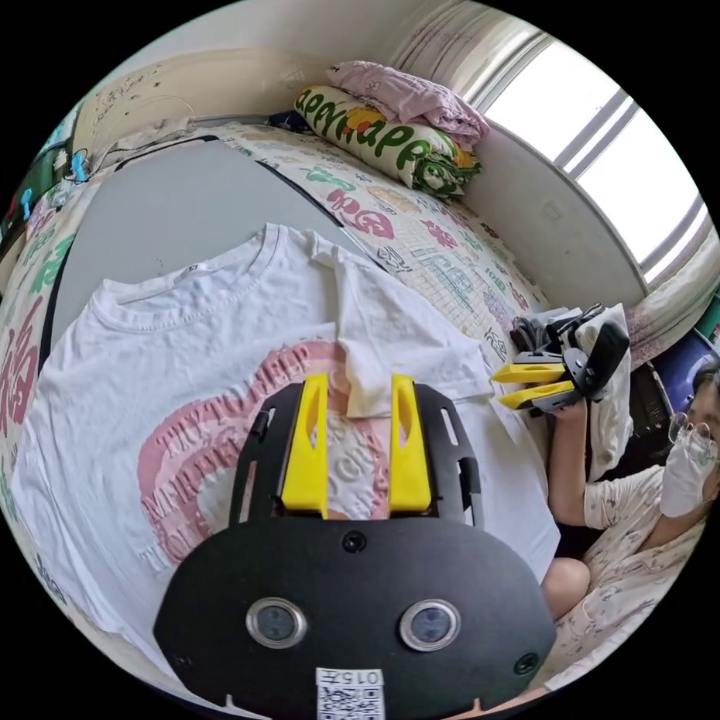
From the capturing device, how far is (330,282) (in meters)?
0.327

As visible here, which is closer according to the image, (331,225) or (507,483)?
(507,483)

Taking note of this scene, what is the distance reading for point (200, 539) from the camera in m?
0.125

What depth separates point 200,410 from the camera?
0.597 ft

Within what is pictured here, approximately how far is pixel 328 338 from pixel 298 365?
55 mm

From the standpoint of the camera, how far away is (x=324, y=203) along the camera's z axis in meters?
0.500

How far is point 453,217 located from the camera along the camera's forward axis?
1004mm

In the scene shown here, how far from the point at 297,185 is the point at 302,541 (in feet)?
2.346

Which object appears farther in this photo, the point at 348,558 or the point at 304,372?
the point at 304,372

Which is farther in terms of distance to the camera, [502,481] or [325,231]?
[325,231]

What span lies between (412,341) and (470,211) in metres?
1.607

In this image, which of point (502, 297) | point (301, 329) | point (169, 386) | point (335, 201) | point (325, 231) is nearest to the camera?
point (169, 386)

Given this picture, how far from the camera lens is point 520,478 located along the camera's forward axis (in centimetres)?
30.9

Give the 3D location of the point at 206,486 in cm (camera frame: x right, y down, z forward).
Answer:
(-14.7, 11.8, 15.3)

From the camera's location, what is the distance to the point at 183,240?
0.268 metres

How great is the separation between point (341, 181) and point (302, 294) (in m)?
0.665

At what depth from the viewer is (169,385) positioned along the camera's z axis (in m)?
0.179

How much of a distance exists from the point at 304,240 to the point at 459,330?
35.3 cm

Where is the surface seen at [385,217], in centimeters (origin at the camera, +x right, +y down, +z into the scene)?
(7.6, -43.3, 58.4)

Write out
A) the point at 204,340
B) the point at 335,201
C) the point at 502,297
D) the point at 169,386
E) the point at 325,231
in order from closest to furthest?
the point at 169,386
the point at 204,340
the point at 325,231
the point at 335,201
the point at 502,297

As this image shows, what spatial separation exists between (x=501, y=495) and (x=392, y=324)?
1.114 ft

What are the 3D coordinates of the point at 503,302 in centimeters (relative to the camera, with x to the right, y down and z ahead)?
(51.0, -21.2, 66.5)

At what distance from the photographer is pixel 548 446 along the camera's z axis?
412mm
